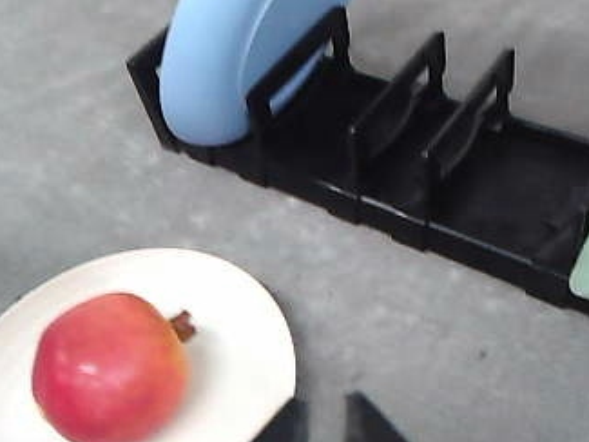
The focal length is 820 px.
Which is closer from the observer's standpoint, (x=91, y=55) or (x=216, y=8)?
(x=216, y=8)

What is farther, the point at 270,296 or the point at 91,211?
the point at 91,211

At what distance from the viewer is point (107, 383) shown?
40.9 centimetres

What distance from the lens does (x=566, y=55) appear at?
59.4cm

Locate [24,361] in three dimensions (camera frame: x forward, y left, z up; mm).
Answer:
(491, 159, -83)

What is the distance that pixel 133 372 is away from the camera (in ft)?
1.351

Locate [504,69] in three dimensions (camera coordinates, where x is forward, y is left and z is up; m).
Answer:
(0.497, -0.128, 0.093)

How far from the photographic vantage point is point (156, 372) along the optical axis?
418 millimetres

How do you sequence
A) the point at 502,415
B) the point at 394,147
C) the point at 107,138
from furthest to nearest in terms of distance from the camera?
the point at 107,138, the point at 394,147, the point at 502,415

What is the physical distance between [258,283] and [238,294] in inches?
0.55

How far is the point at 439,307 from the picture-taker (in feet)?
1.542

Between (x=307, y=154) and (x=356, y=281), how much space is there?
4.24 inches

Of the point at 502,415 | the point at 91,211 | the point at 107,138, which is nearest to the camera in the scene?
the point at 502,415

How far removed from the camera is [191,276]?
0.500 metres

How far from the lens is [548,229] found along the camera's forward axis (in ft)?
1.585

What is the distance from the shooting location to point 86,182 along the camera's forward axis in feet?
1.981

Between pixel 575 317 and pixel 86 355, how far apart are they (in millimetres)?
261

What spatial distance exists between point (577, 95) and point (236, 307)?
0.281 meters

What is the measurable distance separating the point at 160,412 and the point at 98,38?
0.409 metres

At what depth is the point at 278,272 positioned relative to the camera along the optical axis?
0.511 meters

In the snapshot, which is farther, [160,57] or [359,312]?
[160,57]

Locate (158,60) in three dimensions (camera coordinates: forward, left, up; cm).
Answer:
(56.7, 9.3, 11.0)

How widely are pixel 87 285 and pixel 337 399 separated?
17.7 centimetres
